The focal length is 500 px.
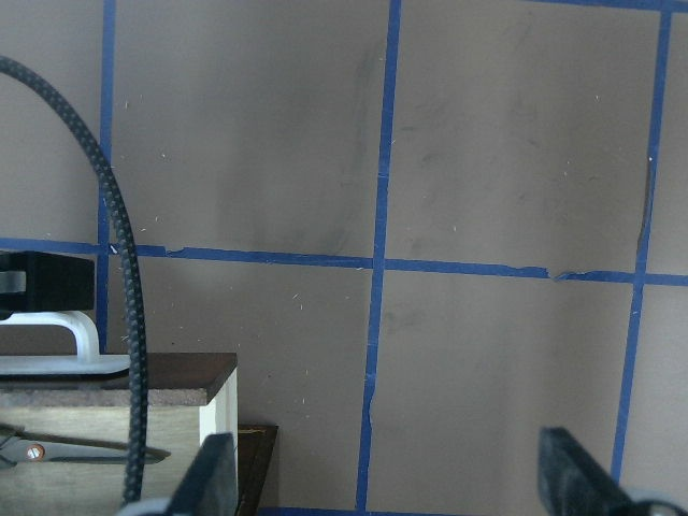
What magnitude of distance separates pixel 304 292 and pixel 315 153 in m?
0.124

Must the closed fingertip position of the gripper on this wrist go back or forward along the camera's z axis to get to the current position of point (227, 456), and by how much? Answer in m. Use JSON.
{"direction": "back", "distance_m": 0.024}

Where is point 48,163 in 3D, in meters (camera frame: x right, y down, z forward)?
(-0.259, -0.084, 0.435)

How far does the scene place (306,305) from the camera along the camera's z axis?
1.480ft

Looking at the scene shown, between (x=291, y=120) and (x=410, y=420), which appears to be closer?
(x=291, y=120)

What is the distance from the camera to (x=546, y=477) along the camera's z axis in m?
0.140

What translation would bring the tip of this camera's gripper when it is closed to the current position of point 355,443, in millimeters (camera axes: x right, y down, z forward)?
(-3, 113, 304)

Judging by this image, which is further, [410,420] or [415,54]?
[410,420]

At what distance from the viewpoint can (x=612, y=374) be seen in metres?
0.463

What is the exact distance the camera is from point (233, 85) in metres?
0.431

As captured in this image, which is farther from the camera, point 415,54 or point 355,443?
point 355,443

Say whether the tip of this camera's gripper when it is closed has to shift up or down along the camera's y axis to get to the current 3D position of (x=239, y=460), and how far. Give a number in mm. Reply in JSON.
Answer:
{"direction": "down", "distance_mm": 100}

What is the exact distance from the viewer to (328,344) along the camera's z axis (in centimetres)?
45.5

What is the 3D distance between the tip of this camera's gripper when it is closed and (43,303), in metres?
0.188

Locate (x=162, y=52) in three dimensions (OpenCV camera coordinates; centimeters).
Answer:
(-15.7, -17.8, 42.7)

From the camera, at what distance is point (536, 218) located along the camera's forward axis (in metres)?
0.447

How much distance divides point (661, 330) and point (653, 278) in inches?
1.95

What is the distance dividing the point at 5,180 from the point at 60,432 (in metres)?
0.242

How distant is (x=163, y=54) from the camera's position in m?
0.427

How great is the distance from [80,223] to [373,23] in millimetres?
310

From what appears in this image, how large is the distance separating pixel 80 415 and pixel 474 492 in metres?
0.350

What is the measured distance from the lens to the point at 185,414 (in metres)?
0.321

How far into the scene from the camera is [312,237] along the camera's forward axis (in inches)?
17.53

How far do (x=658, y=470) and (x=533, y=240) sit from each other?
10.02 inches

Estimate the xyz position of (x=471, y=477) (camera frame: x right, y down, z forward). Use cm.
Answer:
(11.9, 20.6, 47.0)
